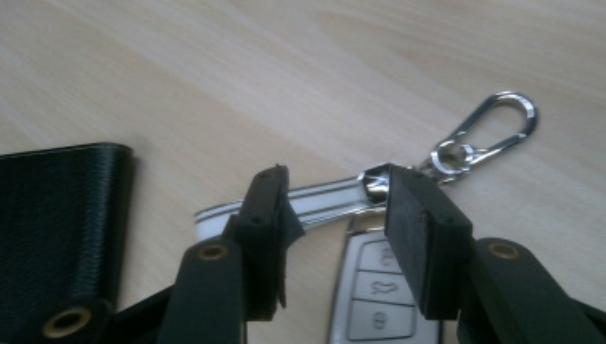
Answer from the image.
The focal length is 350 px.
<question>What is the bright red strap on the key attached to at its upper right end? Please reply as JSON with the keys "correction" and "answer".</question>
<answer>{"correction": "The strap is not red; it is white with dark lines along it.", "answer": "a shiny silver metal clip"}</answer>
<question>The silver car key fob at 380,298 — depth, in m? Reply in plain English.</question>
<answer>Roughly 0.127 meters from the viewpoint.</answer>
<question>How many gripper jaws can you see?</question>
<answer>Two jaws.</answer>
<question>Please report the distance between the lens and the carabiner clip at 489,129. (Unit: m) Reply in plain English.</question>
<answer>Around 0.144 meters.</answer>
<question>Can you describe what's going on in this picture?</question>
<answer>A gripper is positioned over a pale wood-grain surface, with its jaws in front of a car key fob. The fob is attached to a strap with a shiny metal clip, and part of a dark, leather-like item shows at the left edge.</answer>
